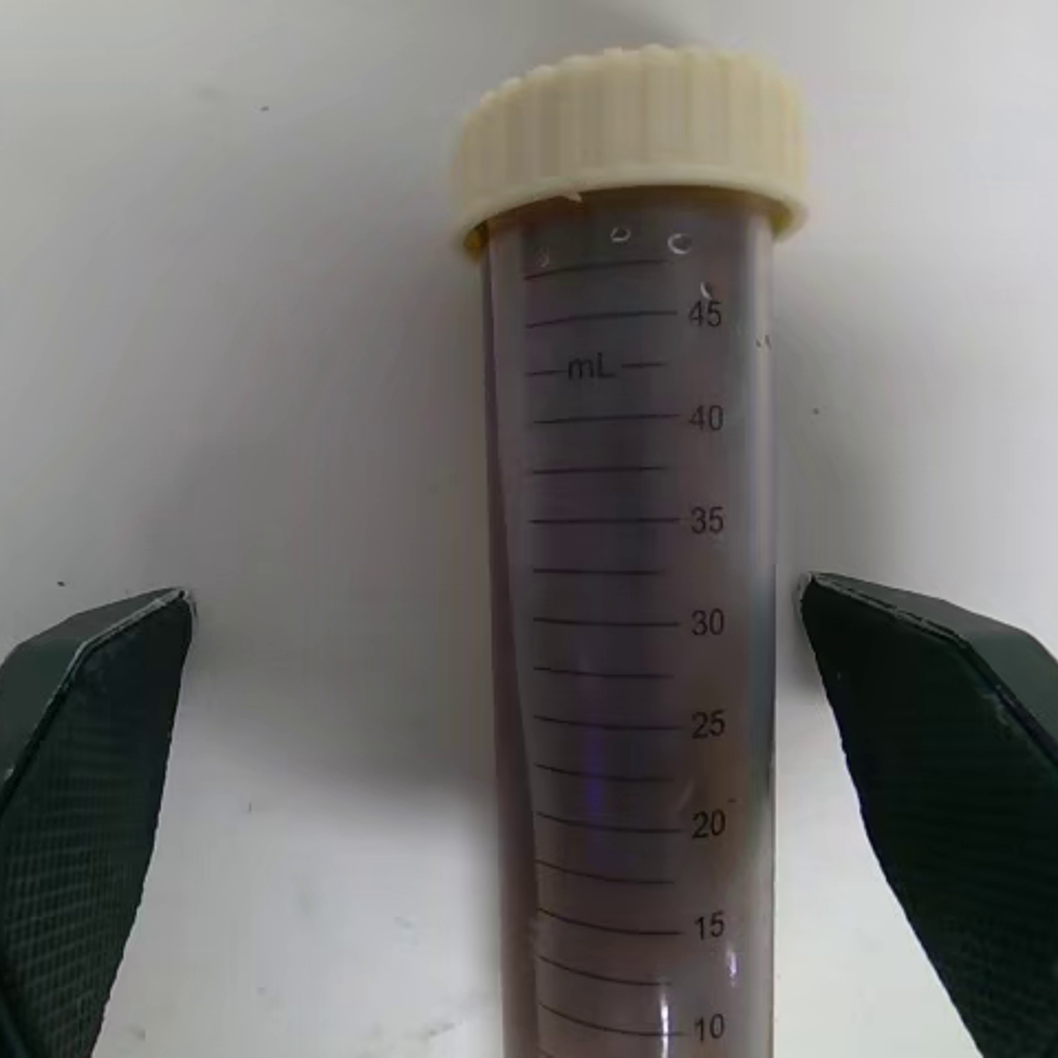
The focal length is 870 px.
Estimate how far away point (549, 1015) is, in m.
0.09
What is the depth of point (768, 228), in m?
0.08
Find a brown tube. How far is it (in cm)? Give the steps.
Location: (638, 664)
Endpoints: (490, 552), (772, 552)
Size in pixels = 772 − 490 = 282 px
Actual size ≈ 2.7 cm
Depth = focal length × actual size / size in pixels = 870 × 2.7 / 282 = 8.3 cm
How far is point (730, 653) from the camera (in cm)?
8.1
